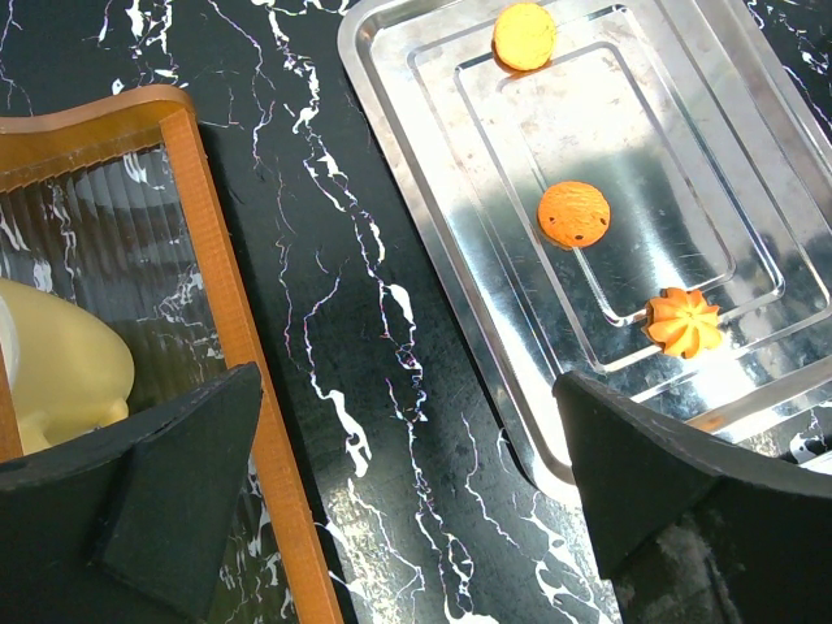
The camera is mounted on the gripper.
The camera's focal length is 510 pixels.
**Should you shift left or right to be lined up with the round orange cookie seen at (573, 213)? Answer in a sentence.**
To line up with the round orange cookie seen at (573, 213), the gripper must shift right.

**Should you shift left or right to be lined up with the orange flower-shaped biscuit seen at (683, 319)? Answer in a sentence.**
To line up with the orange flower-shaped biscuit seen at (683, 319), the gripper must shift right.

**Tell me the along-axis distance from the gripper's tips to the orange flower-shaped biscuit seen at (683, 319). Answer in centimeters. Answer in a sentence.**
Along the tool axis, the orange flower-shaped biscuit seen at (683, 319) sits beyond the tool tip by 10.8 centimeters.

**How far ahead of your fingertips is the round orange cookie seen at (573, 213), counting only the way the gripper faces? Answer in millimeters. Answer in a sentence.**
The approach-axis offset between the TCP and the round orange cookie seen at (573, 213) is 168 millimeters.

